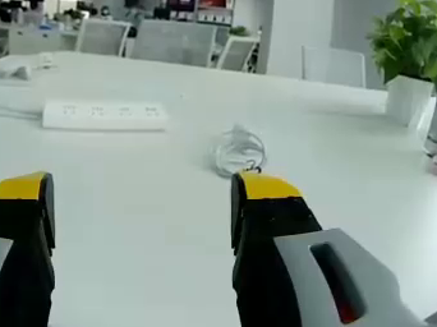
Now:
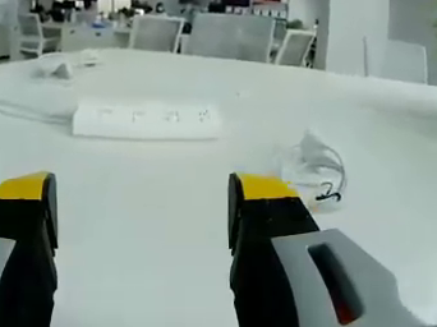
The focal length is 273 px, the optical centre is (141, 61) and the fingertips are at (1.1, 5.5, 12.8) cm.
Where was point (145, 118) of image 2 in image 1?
[106, 114]
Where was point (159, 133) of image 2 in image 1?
[116, 126]
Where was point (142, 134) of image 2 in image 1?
[102, 127]
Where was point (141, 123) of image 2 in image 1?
[101, 118]
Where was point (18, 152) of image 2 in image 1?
out of view
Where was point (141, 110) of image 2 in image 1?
[101, 107]
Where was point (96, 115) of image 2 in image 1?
[62, 112]
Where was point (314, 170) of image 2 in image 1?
[241, 151]
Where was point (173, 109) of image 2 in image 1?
[127, 107]
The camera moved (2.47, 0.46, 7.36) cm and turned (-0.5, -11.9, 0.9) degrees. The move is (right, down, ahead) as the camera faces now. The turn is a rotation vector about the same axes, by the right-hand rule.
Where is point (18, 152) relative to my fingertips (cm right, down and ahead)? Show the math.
Match in image 1: out of view, so can't triangulate
Depth by eye ≈ 28.5 cm
Right of the camera ≈ -14.5 cm
Down from the camera ≈ 10.8 cm
Offset = (right, down, depth) - fingertips = (-14.5, 10.8, 28.5) - (1.1, 5.5, 12.8) = (-15.6, 5.3, 15.7) cm
Between the fingers? no
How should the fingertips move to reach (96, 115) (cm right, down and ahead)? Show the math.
Match in image 1: (62, 112)
Lens distortion: too large to triangulate
Depth by eye ≈ 35.0 cm
Right of the camera ≈ -5.9 cm
Down from the camera ≈ 7.2 cm
Offset = (right, down, depth) - fingertips = (-5.9, 7.2, 35.0) - (1.1, 5.5, 12.8) = (-7.0, 1.7, 22.2) cm
Between the fingers? no
